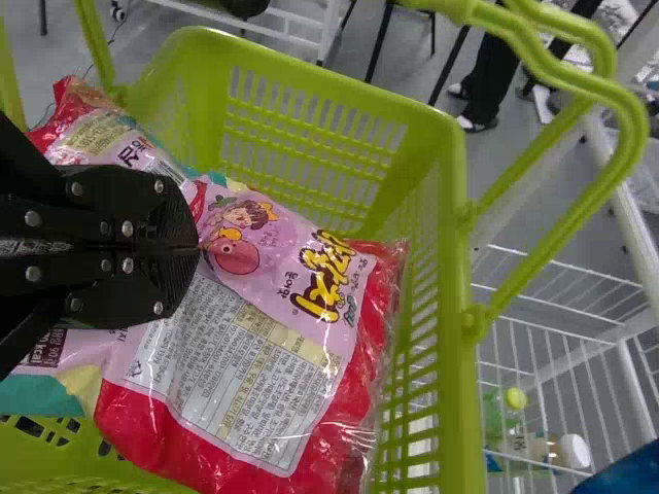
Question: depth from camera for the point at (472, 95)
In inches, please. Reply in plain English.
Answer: The point at (472, 95) lies at roughly 79.2in from the camera.

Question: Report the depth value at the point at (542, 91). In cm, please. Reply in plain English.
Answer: The depth of the point at (542, 91) is 233.4cm.

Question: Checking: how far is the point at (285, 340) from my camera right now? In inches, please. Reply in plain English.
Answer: The distance from the camera to the point at (285, 340) is 8.0in.

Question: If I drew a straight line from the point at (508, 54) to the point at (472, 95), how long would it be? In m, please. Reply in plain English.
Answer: The distance from the point at (508, 54) to the point at (472, 95) is 0.260m.

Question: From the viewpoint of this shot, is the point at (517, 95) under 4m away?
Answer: Yes.

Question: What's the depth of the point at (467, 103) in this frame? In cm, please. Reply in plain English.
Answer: The camera sees the point at (467, 103) at a depth of 212.6cm.

